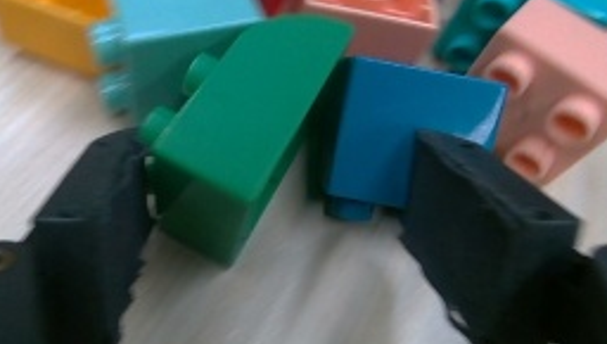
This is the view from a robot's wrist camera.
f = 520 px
<question>what is distance of the point at x=183, y=13 to the camera
[mm] A rough figure will do. Number only.</question>
<answer>101</answer>
<question>depth from camera for the point at x=152, y=202
[mm] A rough figure will do. Number only.</question>
<answer>91</answer>
<question>Say whether the point at x=584, y=107 sits closer to the lens than the point at x=373, y=72 does. Reply YES or NO.</question>
<answer>NO.</answer>
